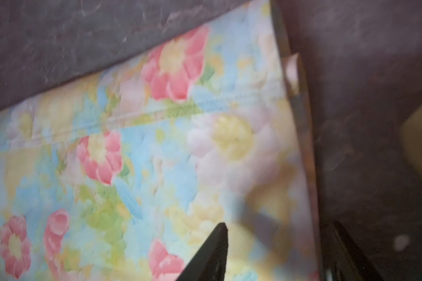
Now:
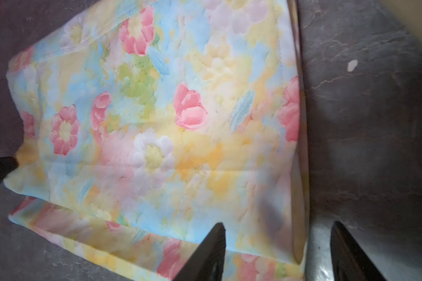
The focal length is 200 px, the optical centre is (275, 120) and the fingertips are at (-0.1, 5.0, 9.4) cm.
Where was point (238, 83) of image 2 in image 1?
[234, 255]
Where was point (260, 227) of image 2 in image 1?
out of view
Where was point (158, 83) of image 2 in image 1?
[129, 225]
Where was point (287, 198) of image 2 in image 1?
out of view
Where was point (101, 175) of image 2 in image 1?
out of view
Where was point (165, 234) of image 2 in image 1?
out of view
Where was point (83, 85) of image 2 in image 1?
[36, 193]
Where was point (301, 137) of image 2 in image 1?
out of view
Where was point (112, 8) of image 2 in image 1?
[68, 113]
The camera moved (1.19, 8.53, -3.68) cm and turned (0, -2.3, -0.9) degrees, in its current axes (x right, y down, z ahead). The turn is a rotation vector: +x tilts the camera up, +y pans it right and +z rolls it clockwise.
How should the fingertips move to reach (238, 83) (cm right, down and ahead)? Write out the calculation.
Same point in image 1: (234, 255)
Lens distortion: small
Without the rotation = (234, 255) rotated by (0, 2.3, 0.9) degrees = (240, 253)
Parallax in y = 253 - 83 = 170 px
Pixels from centre = 253 - 120 = 133 px
Depth = (focal length * move down - pixels from centre * move ahead) / parallax = (200 * 8.53 - 133 * (-3.68)) / 170 = (1706 - (-489.44)) / 170 = 2195.44 / 170 = 12.9 cm
Right of the camera ≈ -2.4 cm
Down from the camera ≈ -2.2 cm
Offset = (right, down, depth) - fingertips = (-2.4, -2.2, 12.9) - (-0.1, 5.0, 9.4) = (-2.3, -7.2, 3.5) cm
Would the fingertips close on that exact spot? no
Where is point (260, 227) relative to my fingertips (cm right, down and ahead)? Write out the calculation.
Same point in image 1: out of view, so can't triangulate
Depth ≈ 11.2 cm
Right of the camera ≈ -0.8 cm
Down from the camera ≈ 5.6 cm
Offset = (right, down, depth) - fingertips = (-0.8, 5.6, 11.2) - (-0.1, 5.0, 9.4) = (-0.7, 0.6, 1.8) cm
Would the fingertips close on that exact spot? maybe
